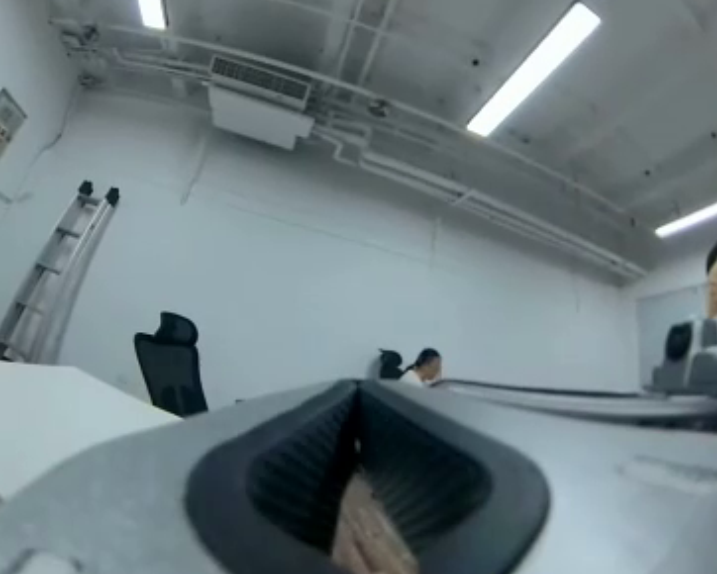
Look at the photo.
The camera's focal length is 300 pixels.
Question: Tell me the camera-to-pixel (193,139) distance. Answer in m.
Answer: 2.39

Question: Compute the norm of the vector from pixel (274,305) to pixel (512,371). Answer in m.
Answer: 2.46

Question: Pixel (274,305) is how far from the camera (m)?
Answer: 2.41

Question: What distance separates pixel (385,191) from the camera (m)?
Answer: 2.90

